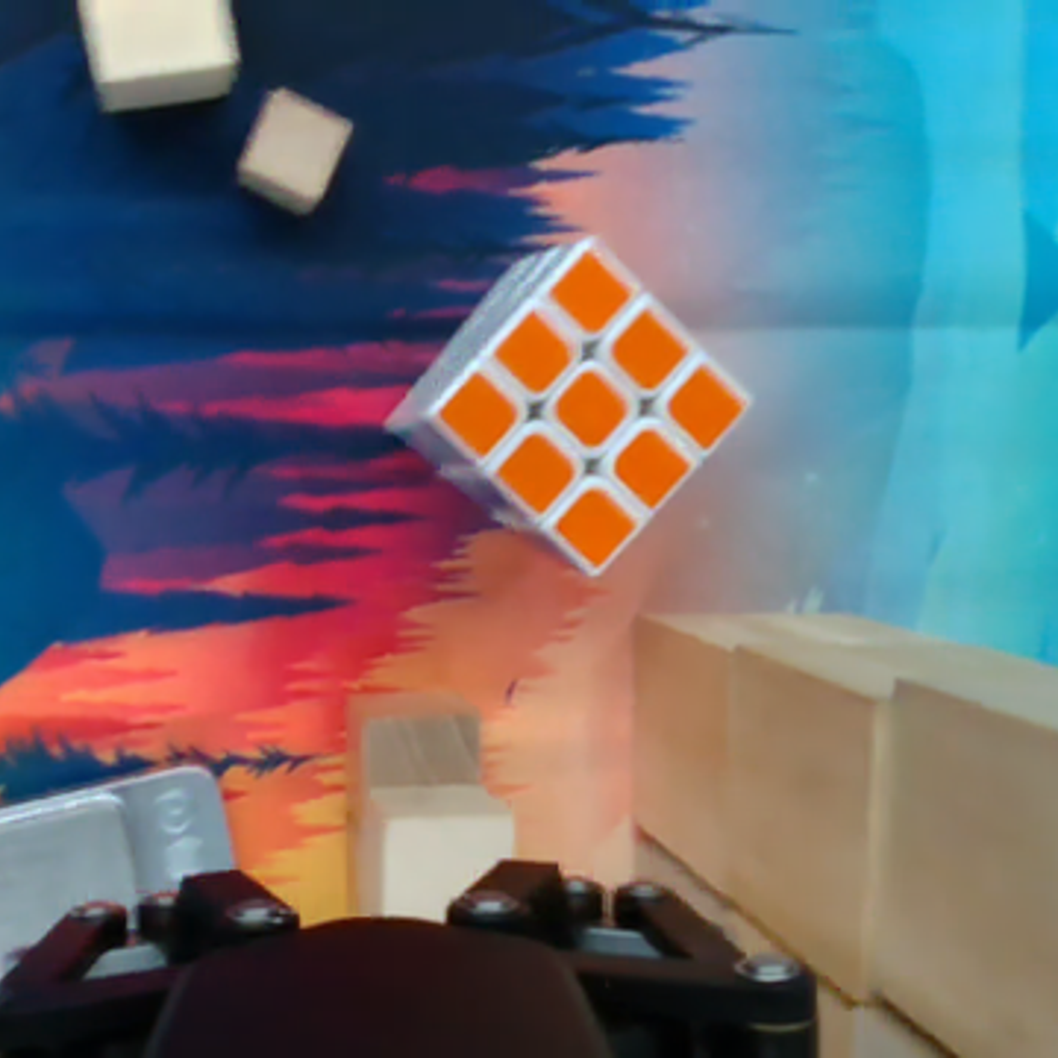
Q1. Taking the small pale wooden block at (x=301, y=133) as reference, does the orange-faced puzzle cube at (x=568, y=409) lie to the right or left of it in the picture?
a) left
b) right
A1. b

Q2. Is the small pale wooden block at (x=301, y=133) narrow enough for fingers limited to a 0.8 cm opening?
a) No
b) Yes
A2. a

Q3. With the orange-faced puzzle cube at (x=568, y=409) as the fixed target, is the small pale wooden block at (x=301, y=133) moved down or up in the image?
a) up
b) down
A3. b

